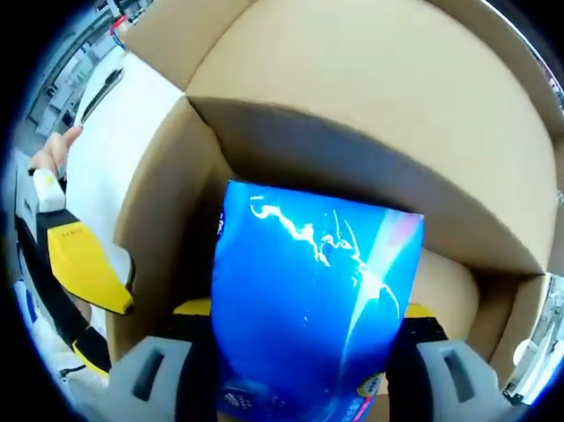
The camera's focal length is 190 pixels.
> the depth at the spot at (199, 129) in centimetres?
roughly 7.0 cm
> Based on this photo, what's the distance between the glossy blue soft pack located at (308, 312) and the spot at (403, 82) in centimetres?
roughly 9.2 cm
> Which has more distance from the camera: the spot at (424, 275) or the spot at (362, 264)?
the spot at (424, 275)
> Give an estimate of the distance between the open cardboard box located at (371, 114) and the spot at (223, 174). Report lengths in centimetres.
roughly 8.7 cm
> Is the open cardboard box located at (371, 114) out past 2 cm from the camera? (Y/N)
Y
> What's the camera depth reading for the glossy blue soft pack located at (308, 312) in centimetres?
roughly 6.5 cm
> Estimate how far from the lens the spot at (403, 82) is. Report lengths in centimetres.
roughly 4.4 cm
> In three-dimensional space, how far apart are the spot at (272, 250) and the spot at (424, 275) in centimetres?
roughly 13.6 cm
